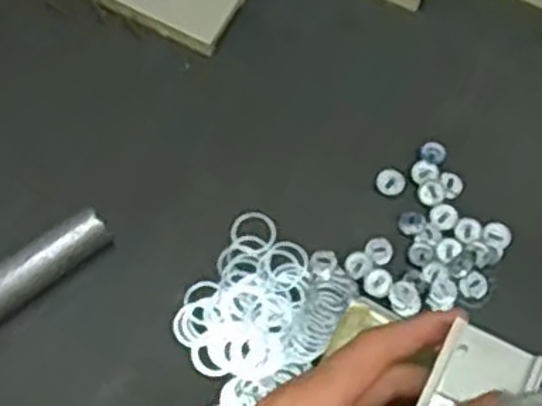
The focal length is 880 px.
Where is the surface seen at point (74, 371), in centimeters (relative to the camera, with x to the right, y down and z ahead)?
(-10.2, 8.7, 45.2)

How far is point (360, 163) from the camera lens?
0.490 metres

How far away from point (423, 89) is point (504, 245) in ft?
0.335

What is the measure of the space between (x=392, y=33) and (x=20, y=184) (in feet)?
0.760

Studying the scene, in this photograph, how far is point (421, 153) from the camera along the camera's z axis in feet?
1.611

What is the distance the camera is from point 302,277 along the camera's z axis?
1.529 ft

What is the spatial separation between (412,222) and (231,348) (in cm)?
11.9

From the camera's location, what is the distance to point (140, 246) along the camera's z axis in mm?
470

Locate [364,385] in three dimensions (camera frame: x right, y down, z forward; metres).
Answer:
(0.039, 0.076, 0.368)

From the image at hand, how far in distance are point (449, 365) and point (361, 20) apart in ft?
0.757

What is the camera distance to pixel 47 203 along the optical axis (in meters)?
0.472

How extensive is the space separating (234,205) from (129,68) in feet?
0.338

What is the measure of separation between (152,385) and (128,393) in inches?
0.51

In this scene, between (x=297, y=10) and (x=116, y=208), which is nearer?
(x=116, y=208)

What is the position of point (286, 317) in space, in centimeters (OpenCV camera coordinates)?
(0.8, 6.0, 45.9)

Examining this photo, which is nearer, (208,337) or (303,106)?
(208,337)

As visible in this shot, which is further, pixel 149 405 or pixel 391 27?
pixel 391 27

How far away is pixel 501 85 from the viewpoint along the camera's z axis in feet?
1.675

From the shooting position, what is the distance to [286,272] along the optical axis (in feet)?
1.535

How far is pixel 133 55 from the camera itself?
1.678ft

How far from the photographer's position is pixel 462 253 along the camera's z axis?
0.469 metres
